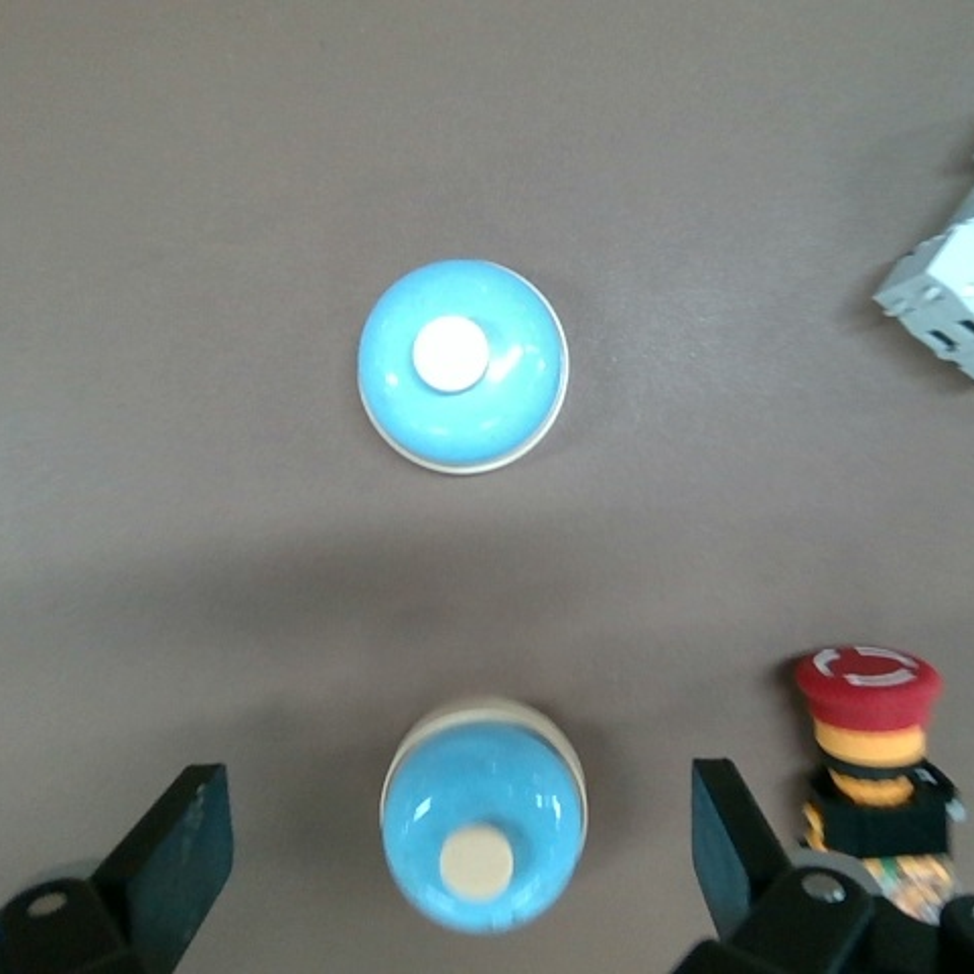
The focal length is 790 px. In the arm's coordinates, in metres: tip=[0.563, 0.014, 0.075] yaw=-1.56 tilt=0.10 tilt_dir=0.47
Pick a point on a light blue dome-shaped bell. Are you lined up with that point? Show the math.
Light blue dome-shaped bell: at (463, 364)
Spot straight below the gripper: (487, 672)
Gap right in the picture ≈ -0.002 m
Gap up in the picture ≈ 0.092 m
Picture right, in the arm's axes = (cos(yaw), sin(yaw)) = (cos(-1.56), sin(-1.56)) = (0.011, -1.000)
Picture up, in the arm's axes = (-sin(yaw), cos(yaw)) = (1.000, 0.011)
Move = gap right × picture right + gap up × picture up = -0.002 × (0.011, -1.000) + 0.092 × (1.000, 0.011) = (0.092, 0.003) m
New position = tip + move = (0.563, 0.014) + (0.092, 0.003) = (0.655, 0.017) m
Distance to move = √(0.092² + 0.003²) = 0.092 m
Lined up (within 0.02 m)? 0.092 ≥ 0.02, so no
